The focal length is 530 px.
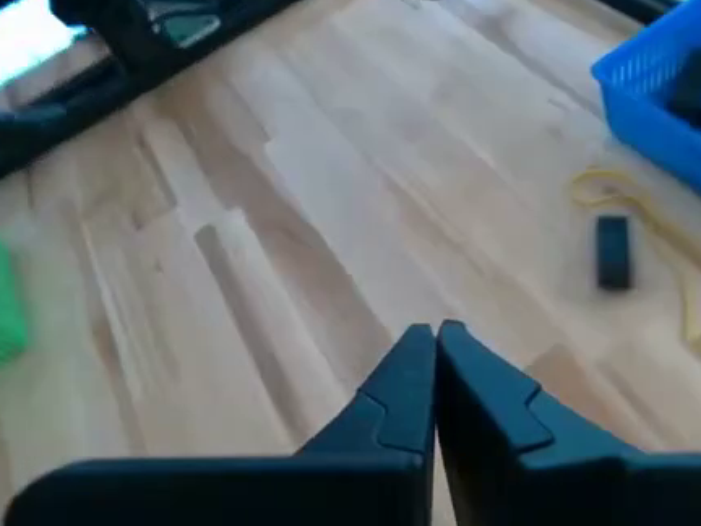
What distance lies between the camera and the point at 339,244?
39.7 centimetres

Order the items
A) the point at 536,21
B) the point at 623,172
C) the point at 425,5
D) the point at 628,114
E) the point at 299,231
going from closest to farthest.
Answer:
the point at 628,114, the point at 623,172, the point at 299,231, the point at 536,21, the point at 425,5

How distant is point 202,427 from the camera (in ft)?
1.162

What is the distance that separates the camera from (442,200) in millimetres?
388

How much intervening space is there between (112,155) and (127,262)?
14.4 centimetres

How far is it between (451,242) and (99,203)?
33.5cm

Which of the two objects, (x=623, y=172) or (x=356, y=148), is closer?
(x=623, y=172)

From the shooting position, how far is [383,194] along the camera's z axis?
0.408 meters

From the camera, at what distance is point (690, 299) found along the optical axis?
0.298m

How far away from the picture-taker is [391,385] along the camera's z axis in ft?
0.242

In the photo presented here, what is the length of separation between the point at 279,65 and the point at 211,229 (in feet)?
0.647

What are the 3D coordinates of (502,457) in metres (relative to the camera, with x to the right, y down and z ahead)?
(0.018, 0.022, 0.060)

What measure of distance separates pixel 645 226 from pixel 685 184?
0.043 meters

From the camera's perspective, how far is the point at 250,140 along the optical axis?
48.7 cm

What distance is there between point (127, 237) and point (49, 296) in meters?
0.079

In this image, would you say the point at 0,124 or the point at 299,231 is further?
the point at 0,124

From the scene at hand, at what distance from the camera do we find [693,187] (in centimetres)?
32.6

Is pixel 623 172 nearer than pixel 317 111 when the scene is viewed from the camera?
Yes

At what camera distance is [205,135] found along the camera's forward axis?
510 millimetres

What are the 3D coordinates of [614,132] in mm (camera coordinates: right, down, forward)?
(190, -94, 363)

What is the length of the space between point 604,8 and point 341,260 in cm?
31.9

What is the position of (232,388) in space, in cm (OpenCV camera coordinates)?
(-7.8, 8.5, 36.2)

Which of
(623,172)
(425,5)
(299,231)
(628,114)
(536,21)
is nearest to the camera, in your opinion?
(628,114)
